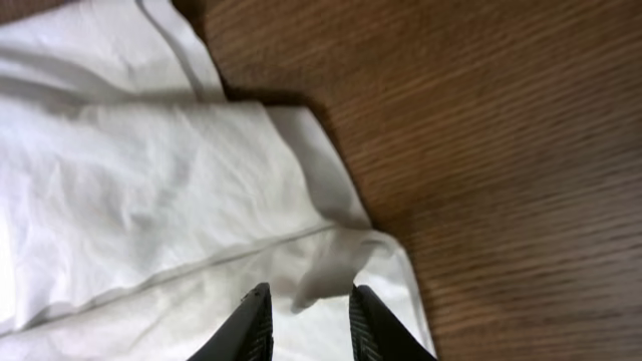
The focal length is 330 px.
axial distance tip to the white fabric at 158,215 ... 4.7 cm
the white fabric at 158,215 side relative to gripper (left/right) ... left
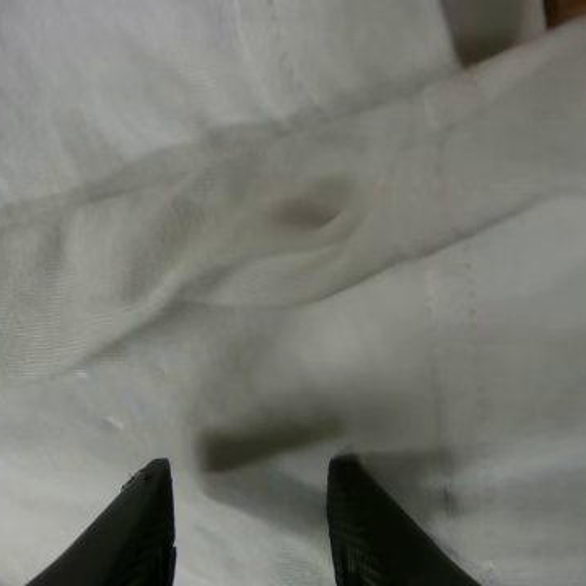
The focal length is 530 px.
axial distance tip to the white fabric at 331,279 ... 0.5 cm
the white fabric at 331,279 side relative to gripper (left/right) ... right
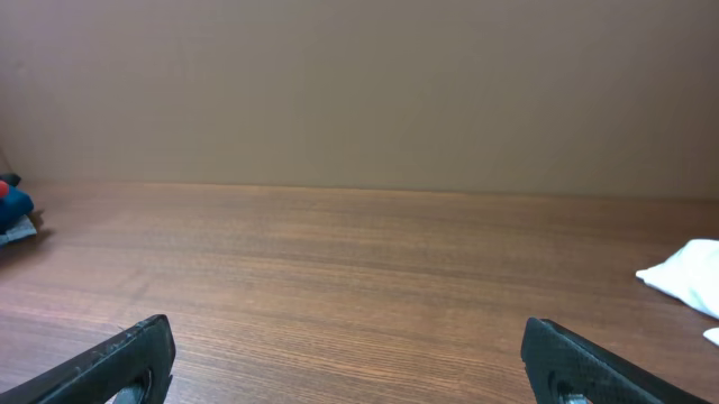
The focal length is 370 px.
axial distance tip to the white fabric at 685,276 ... 22.3 cm
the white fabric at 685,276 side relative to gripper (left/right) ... right
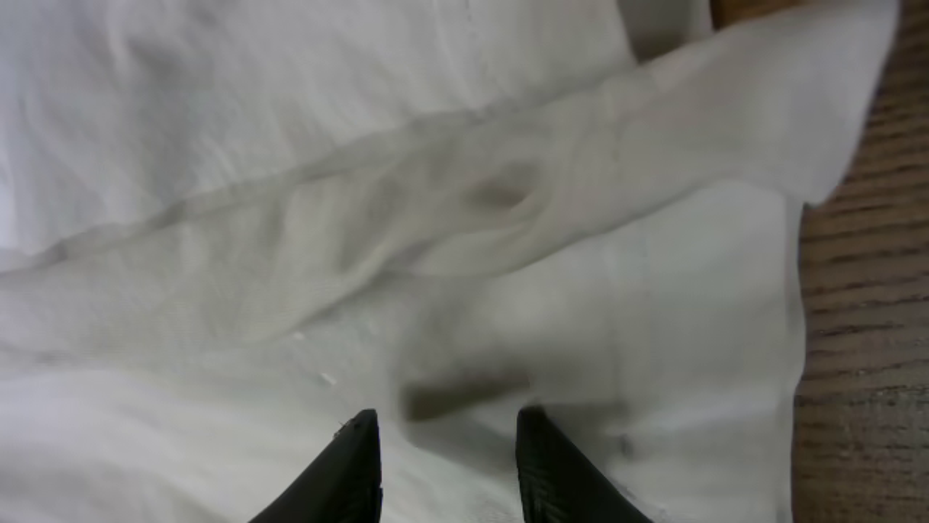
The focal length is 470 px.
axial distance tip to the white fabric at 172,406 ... 2.4 cm
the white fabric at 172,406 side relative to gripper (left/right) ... left
